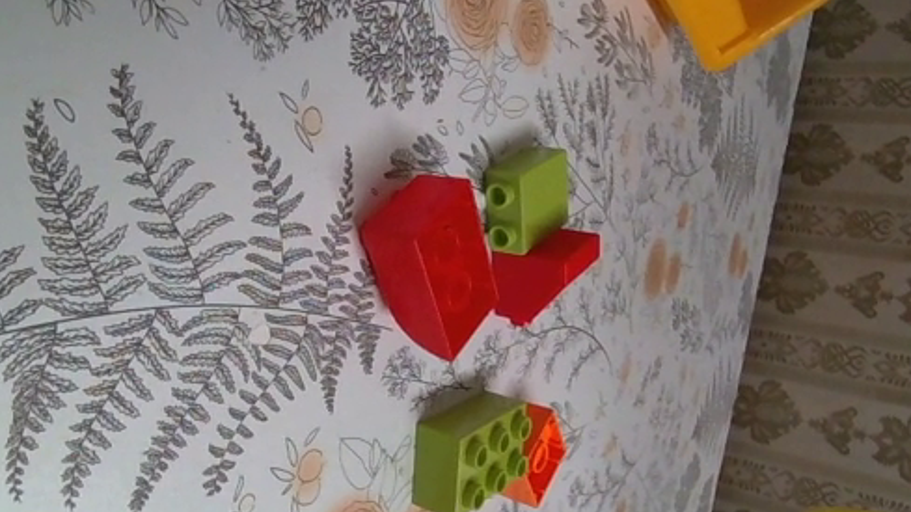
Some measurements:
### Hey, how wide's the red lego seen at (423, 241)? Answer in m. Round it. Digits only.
0.04

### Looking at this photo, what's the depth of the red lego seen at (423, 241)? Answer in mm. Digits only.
202

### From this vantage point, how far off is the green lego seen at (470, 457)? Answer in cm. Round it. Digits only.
25

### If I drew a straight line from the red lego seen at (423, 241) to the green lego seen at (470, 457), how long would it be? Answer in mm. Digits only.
90

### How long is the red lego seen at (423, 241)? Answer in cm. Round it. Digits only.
5

